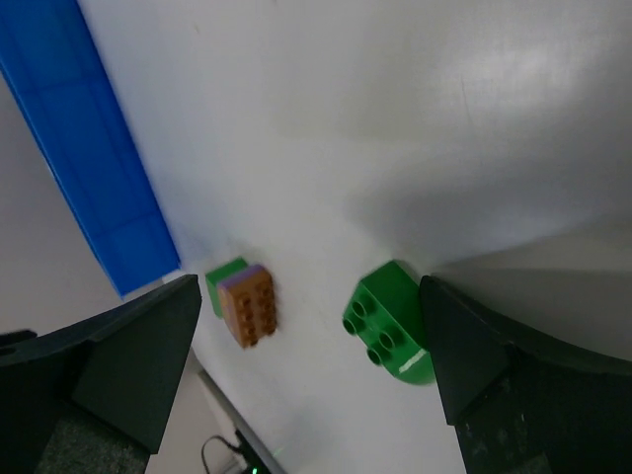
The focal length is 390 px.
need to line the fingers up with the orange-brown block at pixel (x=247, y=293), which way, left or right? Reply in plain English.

Left, that's it.

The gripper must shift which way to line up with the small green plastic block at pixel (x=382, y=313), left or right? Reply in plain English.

Right, no doubt.

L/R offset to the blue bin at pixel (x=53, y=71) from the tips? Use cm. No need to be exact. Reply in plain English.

Best guess: 27 cm to the left.

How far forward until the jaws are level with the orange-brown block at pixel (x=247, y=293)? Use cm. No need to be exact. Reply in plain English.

Looks like 6 cm.

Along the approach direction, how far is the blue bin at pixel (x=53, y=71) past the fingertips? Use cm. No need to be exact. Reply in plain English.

That'd be 30 cm.

